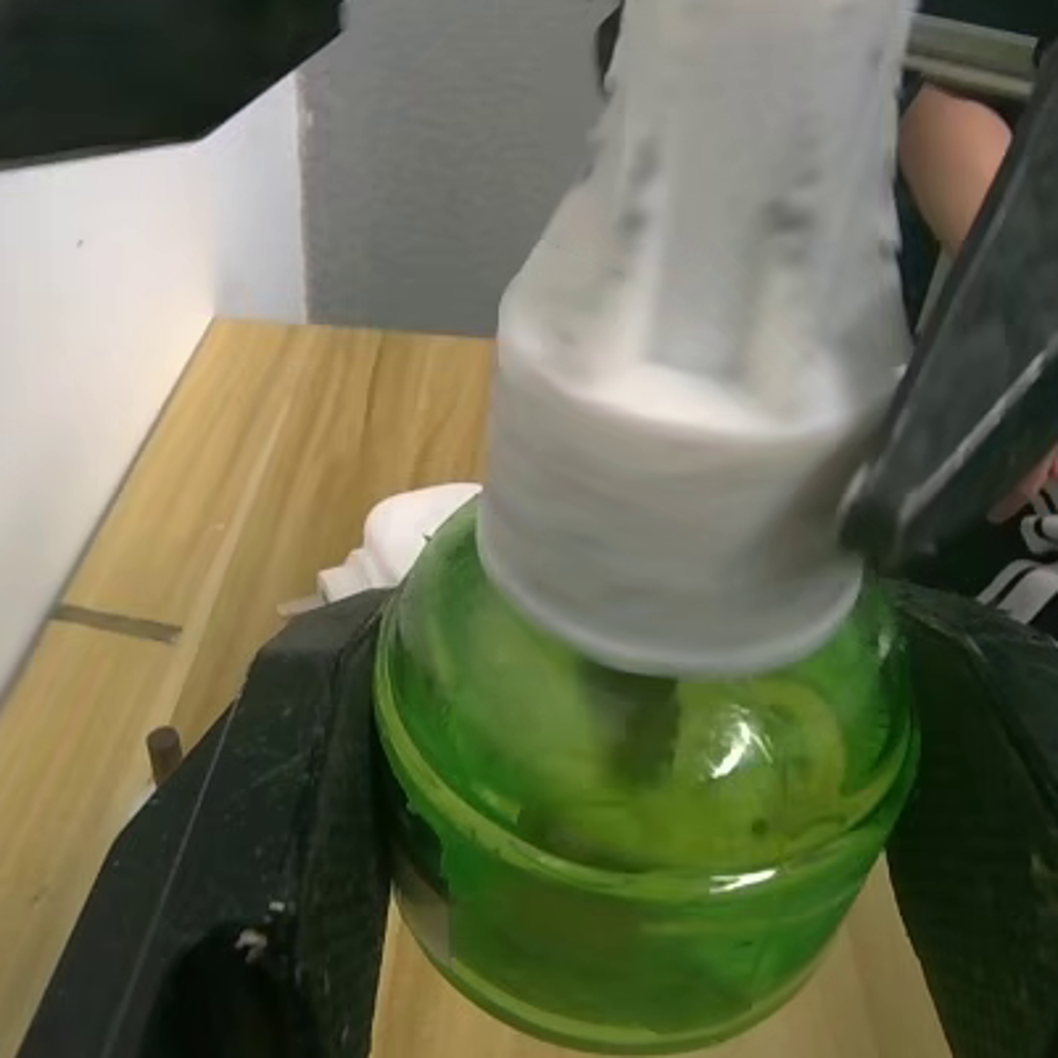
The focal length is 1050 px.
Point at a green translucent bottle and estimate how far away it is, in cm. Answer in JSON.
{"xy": [631, 853], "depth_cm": 6.5}
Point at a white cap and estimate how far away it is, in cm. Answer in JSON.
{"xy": [703, 317], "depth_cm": 5.5}
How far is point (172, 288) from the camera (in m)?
0.459
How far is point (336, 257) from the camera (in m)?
0.706
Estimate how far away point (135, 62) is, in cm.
7.6
